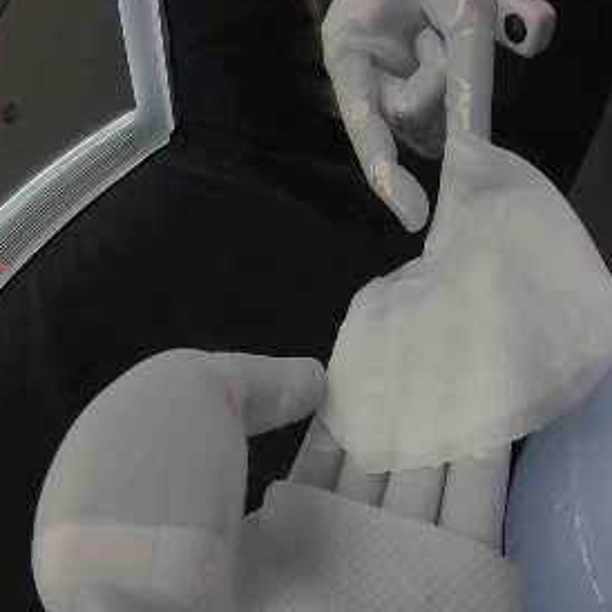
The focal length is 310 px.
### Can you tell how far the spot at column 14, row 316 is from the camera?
Roughly 76.8 cm.

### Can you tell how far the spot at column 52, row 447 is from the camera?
Roughly 56.6 cm.

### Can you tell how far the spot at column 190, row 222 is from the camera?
Roughly 101.0 cm.

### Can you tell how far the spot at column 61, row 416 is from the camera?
Roughly 62.0 cm.

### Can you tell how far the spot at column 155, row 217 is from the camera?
Roughly 102.4 cm.

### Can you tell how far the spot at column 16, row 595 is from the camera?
Roughly 36.2 cm.

